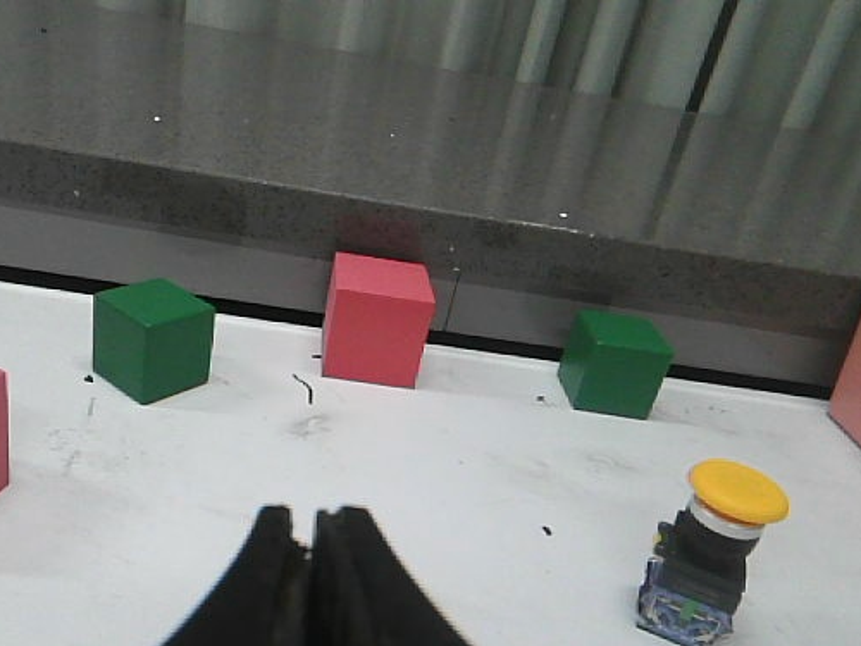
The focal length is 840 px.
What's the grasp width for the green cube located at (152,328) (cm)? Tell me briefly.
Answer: About 6.4 cm, judging by the image.
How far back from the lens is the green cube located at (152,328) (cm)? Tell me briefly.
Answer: Maybe 44.1 cm.
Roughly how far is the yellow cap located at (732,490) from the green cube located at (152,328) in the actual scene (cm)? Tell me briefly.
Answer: 28.1 cm or so.
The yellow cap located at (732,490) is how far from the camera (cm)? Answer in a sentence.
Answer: The depth is 33.8 cm.
